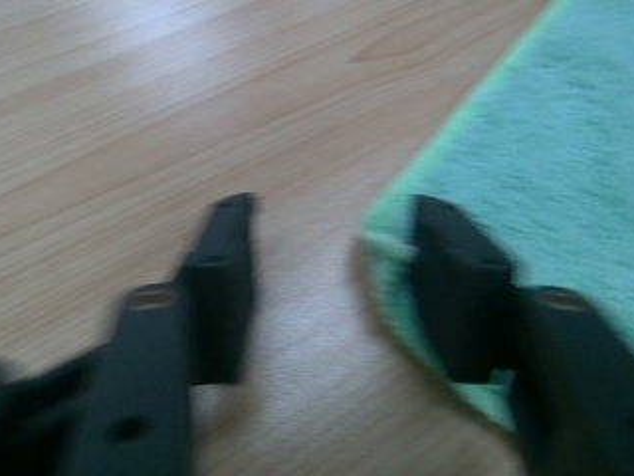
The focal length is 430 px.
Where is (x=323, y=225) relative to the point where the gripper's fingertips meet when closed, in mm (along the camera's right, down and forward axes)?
(0, 1, 11)

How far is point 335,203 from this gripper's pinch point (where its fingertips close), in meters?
0.016

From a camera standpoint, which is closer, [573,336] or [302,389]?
[573,336]

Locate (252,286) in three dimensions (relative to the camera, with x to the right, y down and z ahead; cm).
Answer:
(-1.5, 1.1, 9.7)

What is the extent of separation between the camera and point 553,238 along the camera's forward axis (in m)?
0.106

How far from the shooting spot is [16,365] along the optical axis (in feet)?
0.317

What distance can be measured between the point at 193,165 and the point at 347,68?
0.210 feet

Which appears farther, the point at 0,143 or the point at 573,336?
the point at 0,143

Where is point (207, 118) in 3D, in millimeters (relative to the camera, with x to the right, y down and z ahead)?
(-35, -38, 134)

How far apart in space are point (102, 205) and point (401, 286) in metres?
0.084

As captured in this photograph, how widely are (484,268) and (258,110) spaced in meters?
0.092

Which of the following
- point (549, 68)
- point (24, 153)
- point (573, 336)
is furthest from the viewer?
point (549, 68)

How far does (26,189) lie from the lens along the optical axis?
119 mm

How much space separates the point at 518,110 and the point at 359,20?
66mm

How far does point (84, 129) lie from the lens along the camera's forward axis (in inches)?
5.11

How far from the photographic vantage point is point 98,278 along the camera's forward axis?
108mm

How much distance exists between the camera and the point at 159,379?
0.183 ft

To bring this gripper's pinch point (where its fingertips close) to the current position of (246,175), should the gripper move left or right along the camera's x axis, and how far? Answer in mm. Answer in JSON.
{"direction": "left", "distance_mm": 22}

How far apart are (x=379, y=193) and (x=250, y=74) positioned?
6.2cm

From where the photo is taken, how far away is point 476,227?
0.086 meters

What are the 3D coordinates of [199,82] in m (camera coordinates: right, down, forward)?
(-0.039, -0.052, 0.141)

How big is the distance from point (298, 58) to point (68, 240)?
0.310ft

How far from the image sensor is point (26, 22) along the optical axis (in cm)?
15.1

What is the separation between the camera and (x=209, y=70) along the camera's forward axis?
14.4cm

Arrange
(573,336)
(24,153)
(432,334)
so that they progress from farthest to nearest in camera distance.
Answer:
(24,153)
(432,334)
(573,336)

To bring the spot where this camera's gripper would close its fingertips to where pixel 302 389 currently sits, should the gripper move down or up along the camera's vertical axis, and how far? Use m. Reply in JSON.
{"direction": "down", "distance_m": 0.039}

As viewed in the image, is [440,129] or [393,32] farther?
[393,32]
